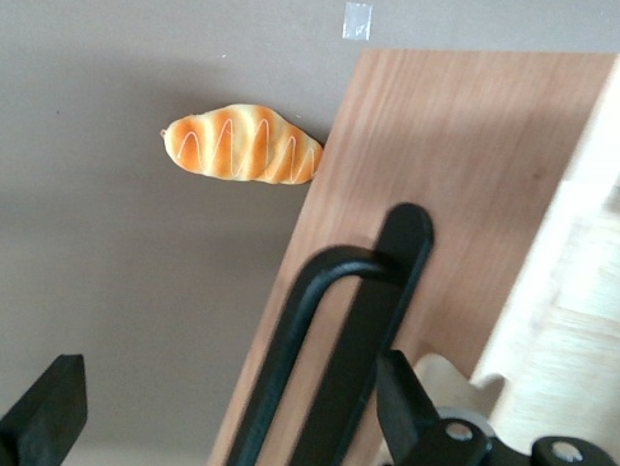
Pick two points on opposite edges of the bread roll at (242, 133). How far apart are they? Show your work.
True span ~ 5.9 cm
Opposite edges: (239, 180), (244, 105)
Span in the image = sqrt((244 - 239)**2 + (180 - 105)**2) = 75 px
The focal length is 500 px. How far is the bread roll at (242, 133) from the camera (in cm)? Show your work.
Distance = focal length * true span / span in the image = 500 * 5.9 / 75 = 39.3 cm
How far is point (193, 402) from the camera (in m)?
0.467
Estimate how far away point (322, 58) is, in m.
0.418
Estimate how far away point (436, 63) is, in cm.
17.8
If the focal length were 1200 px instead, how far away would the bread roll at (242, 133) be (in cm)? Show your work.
Distance = focal length * true span / span in the image = 1200 * 5.9 / 75 = 94.4 cm
